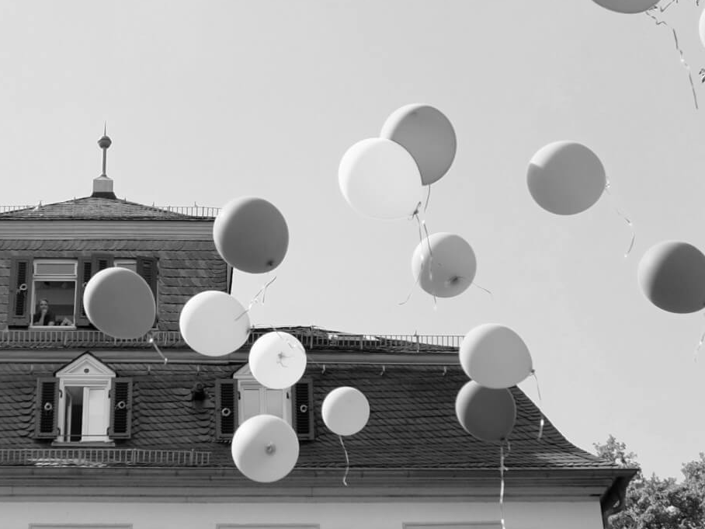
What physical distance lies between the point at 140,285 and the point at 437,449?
24.4ft

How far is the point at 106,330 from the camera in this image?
1108 cm

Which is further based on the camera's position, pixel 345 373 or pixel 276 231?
pixel 345 373

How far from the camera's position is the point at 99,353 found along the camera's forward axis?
18.0 metres

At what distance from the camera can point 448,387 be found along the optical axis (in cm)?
1859

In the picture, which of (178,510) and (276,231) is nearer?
(276,231)

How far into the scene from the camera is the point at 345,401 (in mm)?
12842

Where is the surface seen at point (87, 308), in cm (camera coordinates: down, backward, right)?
(36, -1096, -216)

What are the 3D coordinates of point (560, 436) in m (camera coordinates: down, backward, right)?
(2.22, -18.15, 2.69)

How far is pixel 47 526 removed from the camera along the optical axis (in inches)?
646

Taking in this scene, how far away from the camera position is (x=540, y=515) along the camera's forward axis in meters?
17.2

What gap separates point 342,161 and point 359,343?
29.1 ft

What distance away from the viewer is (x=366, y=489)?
55.9ft

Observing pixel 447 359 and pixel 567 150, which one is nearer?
pixel 567 150

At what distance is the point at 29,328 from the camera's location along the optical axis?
18427mm

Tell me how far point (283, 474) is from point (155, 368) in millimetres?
6756

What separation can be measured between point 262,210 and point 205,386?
7.87 m

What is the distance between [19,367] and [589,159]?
9.99 metres

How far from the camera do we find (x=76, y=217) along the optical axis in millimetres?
19178

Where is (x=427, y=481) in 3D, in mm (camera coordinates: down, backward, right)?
(2663, -17065, 907)

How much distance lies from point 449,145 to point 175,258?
374 inches
